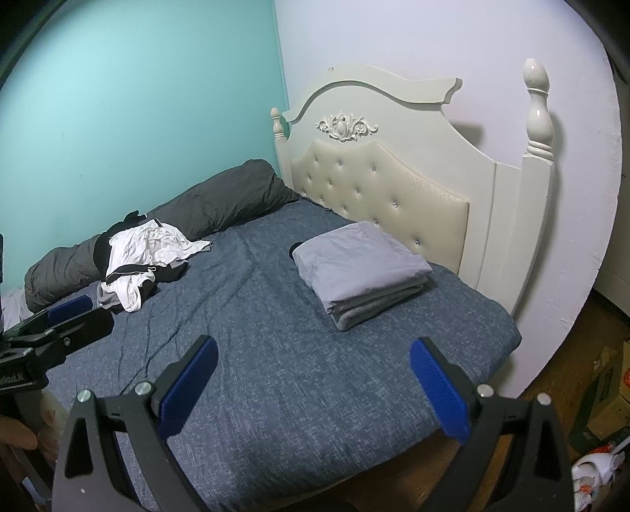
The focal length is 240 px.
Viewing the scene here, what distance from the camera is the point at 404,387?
1.209 ft

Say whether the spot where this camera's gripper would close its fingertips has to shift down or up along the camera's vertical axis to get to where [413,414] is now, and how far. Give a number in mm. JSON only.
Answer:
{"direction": "down", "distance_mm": 200}

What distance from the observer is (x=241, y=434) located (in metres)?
0.338

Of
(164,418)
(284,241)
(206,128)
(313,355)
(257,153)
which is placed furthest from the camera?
(257,153)

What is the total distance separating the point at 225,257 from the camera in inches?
36.81

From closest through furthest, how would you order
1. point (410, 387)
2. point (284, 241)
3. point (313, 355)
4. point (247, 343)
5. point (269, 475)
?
point (269, 475) < point (410, 387) < point (313, 355) < point (247, 343) < point (284, 241)

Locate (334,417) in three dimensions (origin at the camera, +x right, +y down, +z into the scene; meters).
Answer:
(0.032, 0.243, 0.349)

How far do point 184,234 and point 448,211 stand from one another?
1111 mm

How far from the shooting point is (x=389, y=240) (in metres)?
0.637

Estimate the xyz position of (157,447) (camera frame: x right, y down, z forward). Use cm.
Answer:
(-4.6, 5.1, 4.5)

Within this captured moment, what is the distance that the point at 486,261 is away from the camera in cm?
49.4

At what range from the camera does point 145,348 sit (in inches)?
21.20

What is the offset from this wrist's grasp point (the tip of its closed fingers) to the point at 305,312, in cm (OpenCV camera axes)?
(-2.4, 6.8, 46.9)

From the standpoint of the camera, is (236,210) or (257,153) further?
(257,153)

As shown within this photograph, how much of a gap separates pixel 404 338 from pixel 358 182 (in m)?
0.585

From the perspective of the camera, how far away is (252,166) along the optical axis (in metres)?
1.149

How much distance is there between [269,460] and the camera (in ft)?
0.957

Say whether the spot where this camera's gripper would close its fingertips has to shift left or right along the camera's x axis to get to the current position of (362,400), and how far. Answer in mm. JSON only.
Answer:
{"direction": "right", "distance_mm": 80}

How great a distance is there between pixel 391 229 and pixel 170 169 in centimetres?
122.7

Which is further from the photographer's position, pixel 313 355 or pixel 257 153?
pixel 257 153

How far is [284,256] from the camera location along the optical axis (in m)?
0.860

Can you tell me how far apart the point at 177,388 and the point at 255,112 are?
154.2cm

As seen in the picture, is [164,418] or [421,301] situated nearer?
[164,418]

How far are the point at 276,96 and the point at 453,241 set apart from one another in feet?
4.385

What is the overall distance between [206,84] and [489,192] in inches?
57.68

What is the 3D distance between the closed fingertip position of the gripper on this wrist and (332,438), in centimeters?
29.6

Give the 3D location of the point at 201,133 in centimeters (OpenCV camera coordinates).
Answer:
(-65.2, -79.5, 111.7)
